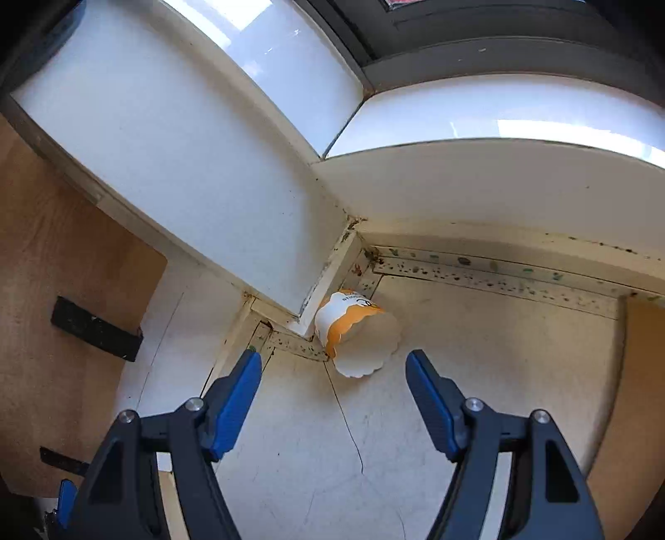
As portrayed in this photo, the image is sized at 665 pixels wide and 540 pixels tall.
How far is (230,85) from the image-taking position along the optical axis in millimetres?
126

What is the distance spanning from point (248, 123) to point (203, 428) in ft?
0.599

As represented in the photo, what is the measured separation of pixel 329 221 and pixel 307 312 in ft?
0.272

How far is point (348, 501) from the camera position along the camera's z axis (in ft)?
0.446

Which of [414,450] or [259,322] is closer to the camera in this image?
[414,450]

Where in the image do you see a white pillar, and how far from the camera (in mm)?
[200, 166], 135 mm

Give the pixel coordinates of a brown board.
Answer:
[640, 374]

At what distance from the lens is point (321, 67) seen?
16.5cm

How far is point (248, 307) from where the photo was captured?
267mm

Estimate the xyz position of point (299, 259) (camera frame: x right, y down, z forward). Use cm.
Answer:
(-2.7, -2.1, 21.1)

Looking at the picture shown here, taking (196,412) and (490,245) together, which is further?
(490,245)

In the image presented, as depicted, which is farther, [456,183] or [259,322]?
[259,322]

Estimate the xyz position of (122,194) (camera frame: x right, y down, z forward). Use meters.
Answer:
(-0.122, -0.053, 0.104)

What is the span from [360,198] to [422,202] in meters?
0.054

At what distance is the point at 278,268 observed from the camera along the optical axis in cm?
19.8

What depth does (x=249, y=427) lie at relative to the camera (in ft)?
0.714

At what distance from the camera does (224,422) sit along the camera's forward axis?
0.234ft

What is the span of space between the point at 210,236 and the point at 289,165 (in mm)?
82

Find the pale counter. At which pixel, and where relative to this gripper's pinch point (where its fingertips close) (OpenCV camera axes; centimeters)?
(478, 353), offset (9.5, 0.9, 1.4)

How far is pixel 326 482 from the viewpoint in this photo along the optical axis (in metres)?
0.153
